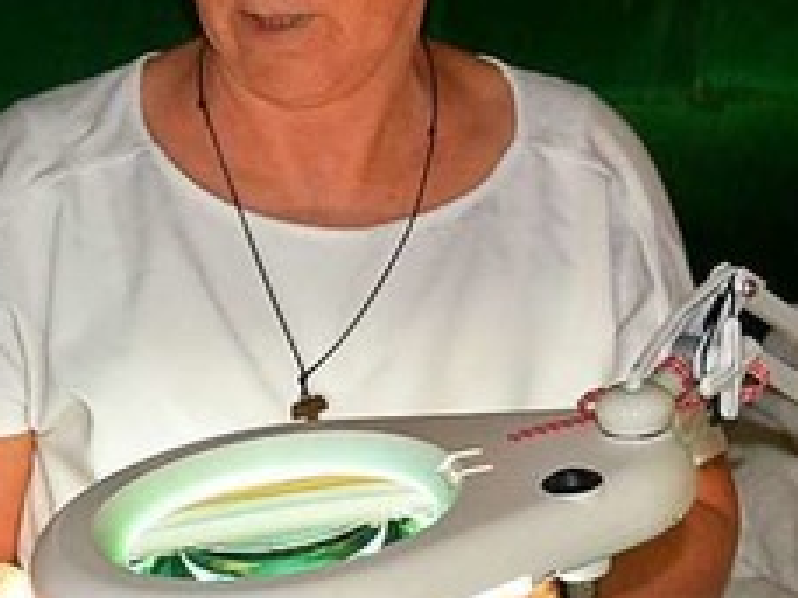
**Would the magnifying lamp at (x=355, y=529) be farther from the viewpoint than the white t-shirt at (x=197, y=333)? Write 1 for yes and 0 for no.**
0

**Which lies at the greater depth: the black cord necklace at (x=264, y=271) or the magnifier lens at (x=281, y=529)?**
the black cord necklace

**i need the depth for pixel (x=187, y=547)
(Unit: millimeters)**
about 1673 mm

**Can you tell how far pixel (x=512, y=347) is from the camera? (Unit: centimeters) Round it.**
about 223 cm

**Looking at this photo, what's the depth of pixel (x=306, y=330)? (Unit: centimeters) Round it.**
about 224 cm

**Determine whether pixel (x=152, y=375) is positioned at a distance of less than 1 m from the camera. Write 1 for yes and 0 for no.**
0

